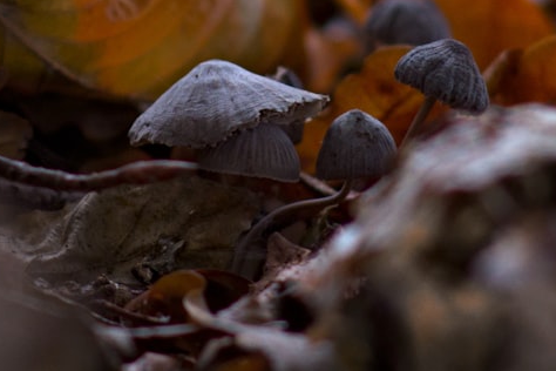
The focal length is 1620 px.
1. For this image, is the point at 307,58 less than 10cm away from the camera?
no
